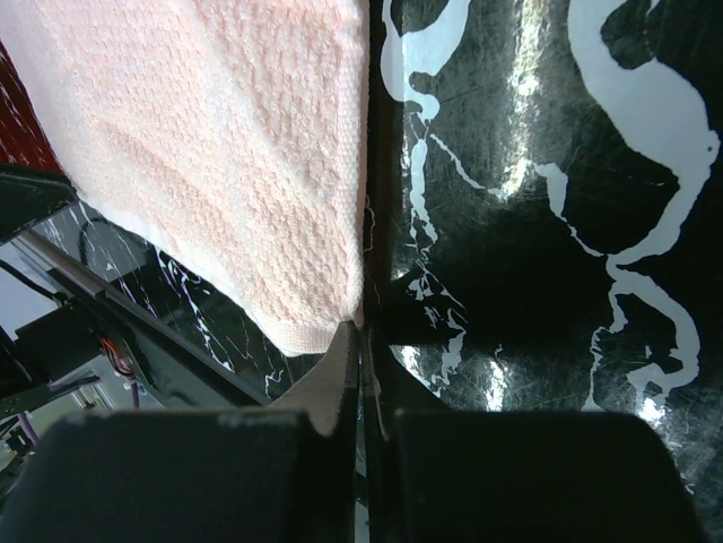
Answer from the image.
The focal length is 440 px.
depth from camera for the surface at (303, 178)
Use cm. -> Maybe 12.8 cm.
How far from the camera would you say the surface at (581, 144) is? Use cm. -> It's about 7.9 cm away.
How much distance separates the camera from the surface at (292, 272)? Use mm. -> 152 mm, roughly.
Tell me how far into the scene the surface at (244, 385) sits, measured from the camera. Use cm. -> 27.2 cm.
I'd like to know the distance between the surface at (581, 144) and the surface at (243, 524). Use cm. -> It comes to 8.0 cm.
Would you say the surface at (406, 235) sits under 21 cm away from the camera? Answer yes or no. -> yes
